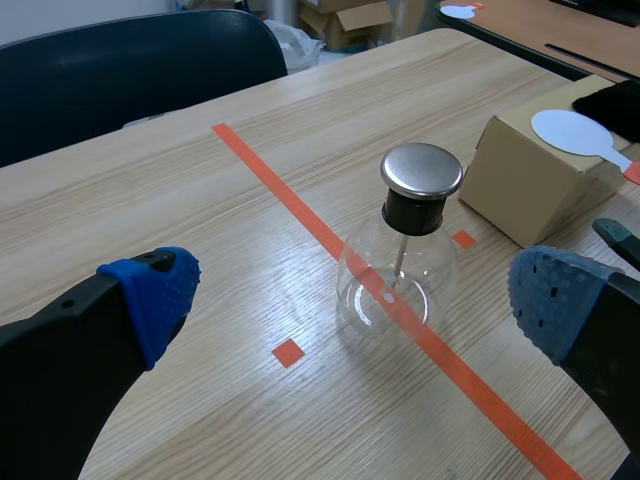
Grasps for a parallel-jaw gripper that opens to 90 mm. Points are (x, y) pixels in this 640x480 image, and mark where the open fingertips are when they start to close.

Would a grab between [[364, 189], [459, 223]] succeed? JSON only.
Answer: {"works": true}

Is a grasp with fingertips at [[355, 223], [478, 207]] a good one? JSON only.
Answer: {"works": true}

